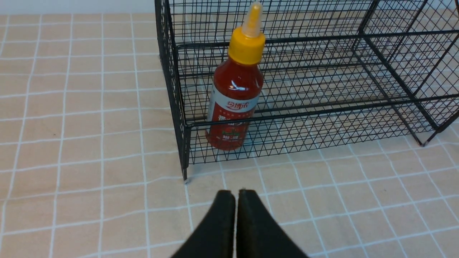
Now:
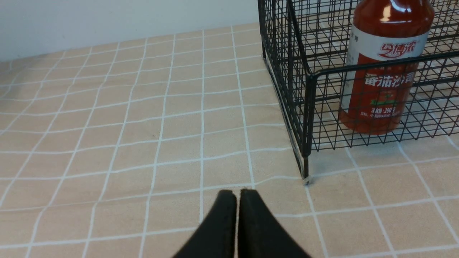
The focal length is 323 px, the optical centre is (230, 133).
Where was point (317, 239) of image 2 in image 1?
[188, 225]
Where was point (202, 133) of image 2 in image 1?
[102, 134]
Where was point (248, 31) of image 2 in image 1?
[147, 23]
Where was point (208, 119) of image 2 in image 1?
[108, 119]
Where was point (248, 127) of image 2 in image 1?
[143, 130]
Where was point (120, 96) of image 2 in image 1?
[16, 86]
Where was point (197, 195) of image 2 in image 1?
[98, 193]
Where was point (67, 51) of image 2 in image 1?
out of view
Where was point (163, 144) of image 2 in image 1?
[65, 143]
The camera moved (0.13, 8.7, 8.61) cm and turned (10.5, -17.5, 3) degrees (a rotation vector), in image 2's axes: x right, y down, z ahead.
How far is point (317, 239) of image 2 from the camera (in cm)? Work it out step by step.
Same point in image 1: (188, 225)
Lens distortion: small
With the camera's turn undone = (188, 225) rotated by (-10.5, 17.5, -3) degrees = (295, 295)
Disparity in y = 295 - 239 = 56 px
Pixels from centre = 295 - 133 = 162 px
Depth = (focal length * move down - pixels from centre * move ahead) / disparity = (323 * 8.7 - 162 * 8.61) / 56 = (2810.1 - 1394.82) / 56 = 1415.28 / 56 = 25.3 cm
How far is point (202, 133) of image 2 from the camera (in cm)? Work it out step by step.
Same point in image 1: (102, 134)
Lens distortion: small
With the camera's turn undone = (102, 134) rotated by (-10.5, 17.5, -3) degrees = (207, 196)
Disparity in y = 196 - 133 = 63 px
Pixels from centre = 196 - 133 = 63 px
Depth = (focal length * move down - pixels from centre * move ahead) / disparity = (323 * 8.7 - 63 * 8.61) / 63 = (2810.1 - 542.43) / 63 = 2267.67 / 63 = 36.0 cm
